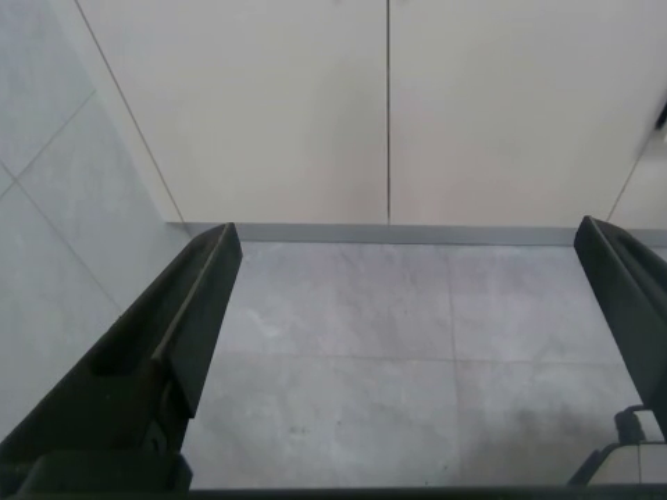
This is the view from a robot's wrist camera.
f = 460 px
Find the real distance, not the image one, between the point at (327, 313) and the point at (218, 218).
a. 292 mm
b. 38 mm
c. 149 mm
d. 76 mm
a.
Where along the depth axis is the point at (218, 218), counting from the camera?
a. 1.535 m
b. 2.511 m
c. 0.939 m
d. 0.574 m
c.
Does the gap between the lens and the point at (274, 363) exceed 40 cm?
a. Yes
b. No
a.
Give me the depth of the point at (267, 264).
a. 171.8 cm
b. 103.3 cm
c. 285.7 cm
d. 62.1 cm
b.
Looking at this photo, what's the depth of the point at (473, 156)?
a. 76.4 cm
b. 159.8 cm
a.
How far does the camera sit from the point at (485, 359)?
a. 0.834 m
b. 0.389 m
a.
